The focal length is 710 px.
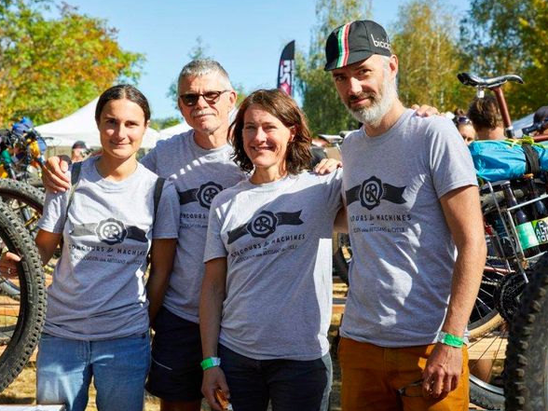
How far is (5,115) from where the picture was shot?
25883mm

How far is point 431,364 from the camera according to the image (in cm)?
210

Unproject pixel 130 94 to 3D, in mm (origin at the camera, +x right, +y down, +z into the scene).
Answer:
(-551, -427, 2720)

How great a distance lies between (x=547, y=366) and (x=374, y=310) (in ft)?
1.75

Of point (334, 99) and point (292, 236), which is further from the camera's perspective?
point (334, 99)

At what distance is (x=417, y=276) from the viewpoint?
7.25 feet

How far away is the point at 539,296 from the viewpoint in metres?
2.09

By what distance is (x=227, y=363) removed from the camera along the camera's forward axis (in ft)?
8.22

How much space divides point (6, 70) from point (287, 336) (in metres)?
29.2

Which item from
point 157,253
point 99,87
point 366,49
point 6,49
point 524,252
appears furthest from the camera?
point 99,87

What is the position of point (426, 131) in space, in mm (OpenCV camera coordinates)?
(470, -227, 2204)

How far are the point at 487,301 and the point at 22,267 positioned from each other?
101 inches

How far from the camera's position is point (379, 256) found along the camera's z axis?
2251 mm

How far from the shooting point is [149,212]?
2.68m

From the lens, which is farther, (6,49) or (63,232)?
(6,49)

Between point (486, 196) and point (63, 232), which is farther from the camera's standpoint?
point (486, 196)

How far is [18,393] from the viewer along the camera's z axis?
4995mm

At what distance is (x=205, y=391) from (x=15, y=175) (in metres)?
3.61

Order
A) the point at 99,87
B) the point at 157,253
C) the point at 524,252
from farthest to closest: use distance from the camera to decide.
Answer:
the point at 99,87, the point at 524,252, the point at 157,253

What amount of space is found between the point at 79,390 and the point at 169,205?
760 millimetres

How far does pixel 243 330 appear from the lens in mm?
2484

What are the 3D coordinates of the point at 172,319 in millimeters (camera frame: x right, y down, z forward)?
(-407, 458, 2840)

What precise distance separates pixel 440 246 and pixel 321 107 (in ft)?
122
